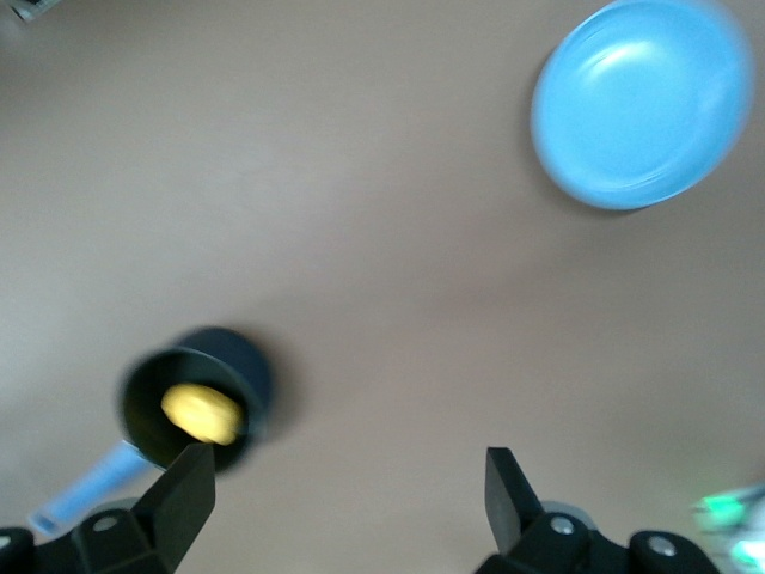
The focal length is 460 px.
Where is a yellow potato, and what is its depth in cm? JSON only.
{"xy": [197, 409], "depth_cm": 55.3}
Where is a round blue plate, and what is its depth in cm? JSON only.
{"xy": [643, 95], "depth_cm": 47.3}
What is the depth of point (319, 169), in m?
0.528
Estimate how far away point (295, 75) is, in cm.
50.4
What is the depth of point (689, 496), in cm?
59.0
